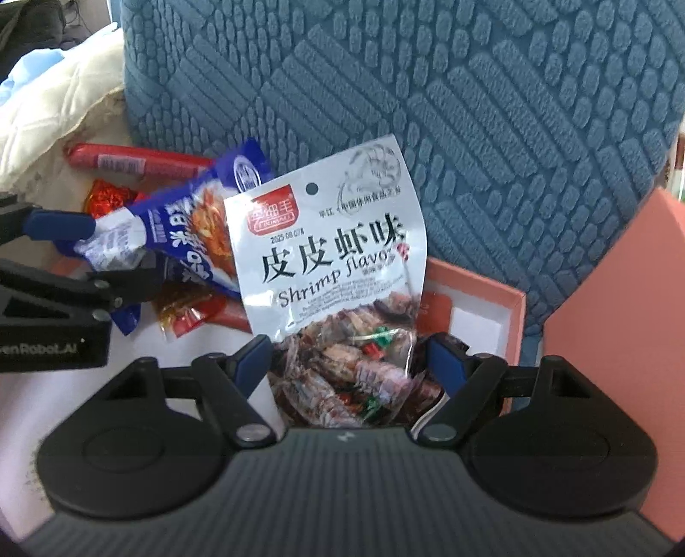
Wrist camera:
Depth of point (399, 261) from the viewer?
About 178 millimetres.
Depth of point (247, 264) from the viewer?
About 170 millimetres.
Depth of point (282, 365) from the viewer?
About 150 millimetres.
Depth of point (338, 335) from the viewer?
About 150 millimetres.
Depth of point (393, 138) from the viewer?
About 158 millimetres.
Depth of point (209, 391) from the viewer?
About 69 millimetres.
